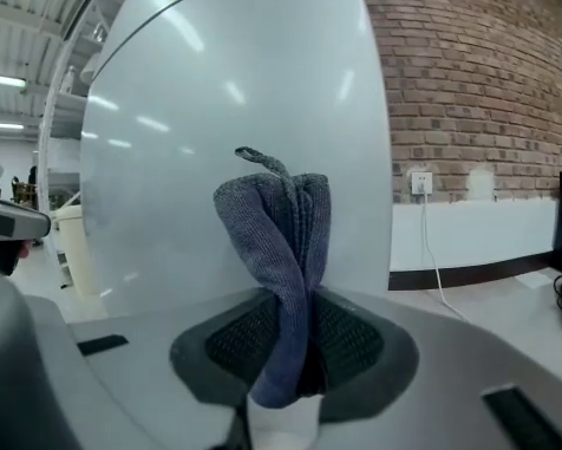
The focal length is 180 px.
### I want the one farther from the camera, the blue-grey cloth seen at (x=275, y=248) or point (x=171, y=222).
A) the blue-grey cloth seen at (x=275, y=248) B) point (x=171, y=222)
B)

